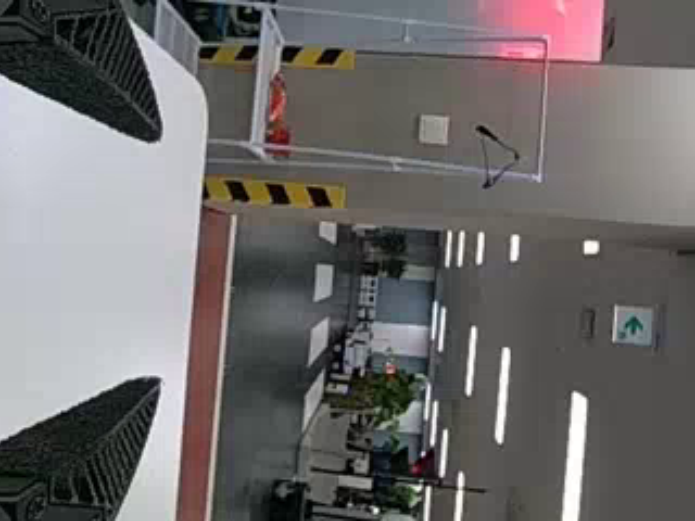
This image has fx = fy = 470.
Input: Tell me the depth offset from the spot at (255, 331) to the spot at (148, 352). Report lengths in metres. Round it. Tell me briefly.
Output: Roughly -3.4m.
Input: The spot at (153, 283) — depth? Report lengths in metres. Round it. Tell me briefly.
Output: Maybe 0.4m.
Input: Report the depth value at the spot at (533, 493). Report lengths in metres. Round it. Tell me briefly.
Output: Roughly 4.8m.
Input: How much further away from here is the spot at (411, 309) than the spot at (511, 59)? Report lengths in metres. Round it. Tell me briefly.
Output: Around 11.4m deeper.
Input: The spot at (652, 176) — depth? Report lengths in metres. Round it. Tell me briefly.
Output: Roughly 1.9m.
